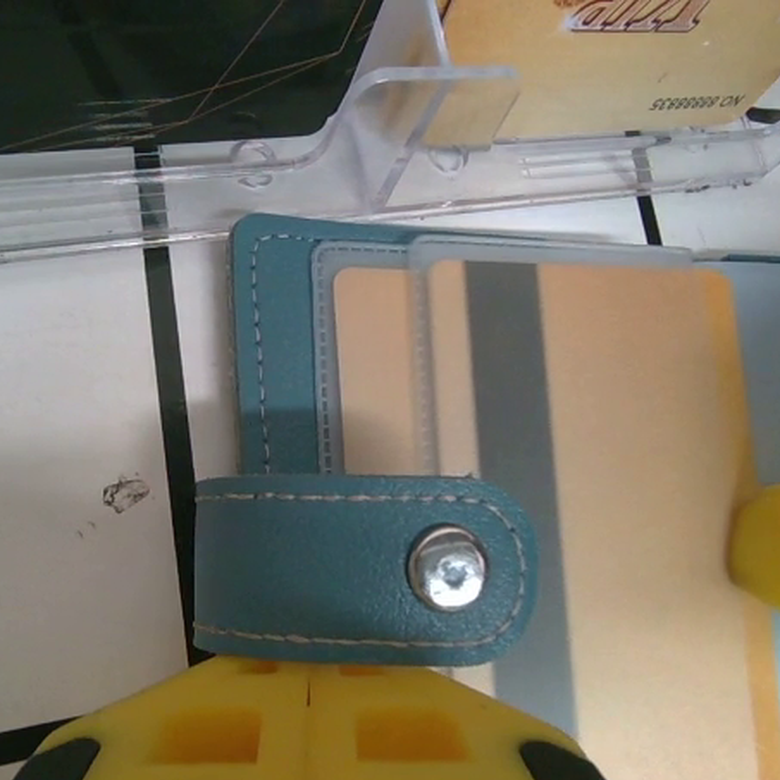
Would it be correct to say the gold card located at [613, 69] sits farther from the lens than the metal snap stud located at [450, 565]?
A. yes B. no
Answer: A. yes
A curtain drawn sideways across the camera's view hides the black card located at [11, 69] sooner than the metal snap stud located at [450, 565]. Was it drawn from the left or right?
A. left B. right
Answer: A. left
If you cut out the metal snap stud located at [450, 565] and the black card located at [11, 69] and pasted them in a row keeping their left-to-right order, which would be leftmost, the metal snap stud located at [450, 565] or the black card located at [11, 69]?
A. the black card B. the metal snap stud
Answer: A. the black card
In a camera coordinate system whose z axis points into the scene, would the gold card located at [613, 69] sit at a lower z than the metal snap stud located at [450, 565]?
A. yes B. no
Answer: B. no
